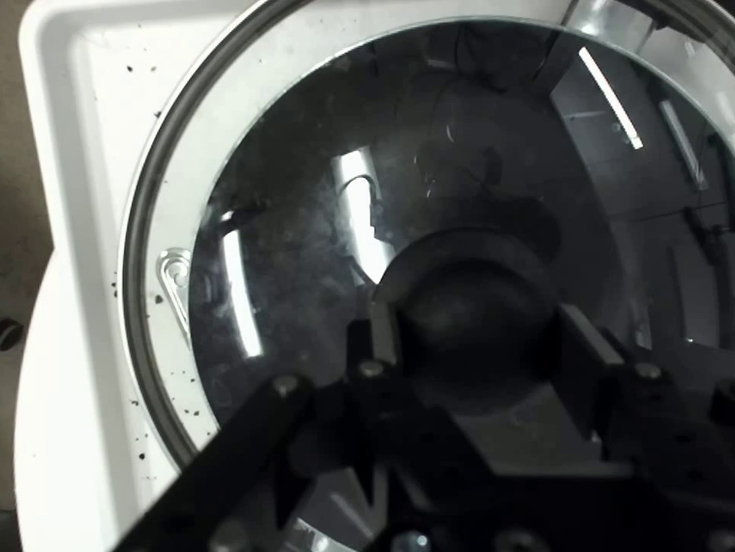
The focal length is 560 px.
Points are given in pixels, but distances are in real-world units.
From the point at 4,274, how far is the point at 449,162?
150.8 cm

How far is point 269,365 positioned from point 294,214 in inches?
2.33

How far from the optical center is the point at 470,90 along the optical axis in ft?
0.687

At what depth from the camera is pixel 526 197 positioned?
0.210m

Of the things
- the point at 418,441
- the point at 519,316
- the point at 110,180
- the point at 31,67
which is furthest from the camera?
the point at 110,180

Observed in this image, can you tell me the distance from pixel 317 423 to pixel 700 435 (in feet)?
0.230

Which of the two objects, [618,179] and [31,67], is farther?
[31,67]

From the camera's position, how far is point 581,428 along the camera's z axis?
0.145 meters

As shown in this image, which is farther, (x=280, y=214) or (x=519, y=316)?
(x=280, y=214)

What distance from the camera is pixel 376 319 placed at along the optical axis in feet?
0.511

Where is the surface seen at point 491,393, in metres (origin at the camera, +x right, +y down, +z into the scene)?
(0.035, 0.033, 0.159)

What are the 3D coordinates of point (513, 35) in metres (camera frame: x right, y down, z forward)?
(0.053, -0.087, 0.205)

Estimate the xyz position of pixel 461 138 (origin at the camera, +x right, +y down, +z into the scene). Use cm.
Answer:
(3.5, -5.1, 21.0)

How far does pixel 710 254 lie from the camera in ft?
0.683

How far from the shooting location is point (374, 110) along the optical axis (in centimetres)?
21.0

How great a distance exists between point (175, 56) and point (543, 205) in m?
0.290

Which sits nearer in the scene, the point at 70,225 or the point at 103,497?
the point at 70,225

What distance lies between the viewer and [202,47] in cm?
38.0

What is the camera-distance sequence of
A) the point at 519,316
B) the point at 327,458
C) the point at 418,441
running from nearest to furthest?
1. the point at 418,441
2. the point at 327,458
3. the point at 519,316

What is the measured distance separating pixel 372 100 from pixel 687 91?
0.113 m

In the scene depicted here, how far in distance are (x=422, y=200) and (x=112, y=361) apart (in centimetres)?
31.1

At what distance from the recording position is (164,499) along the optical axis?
88 mm

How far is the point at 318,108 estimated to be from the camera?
0.688 ft
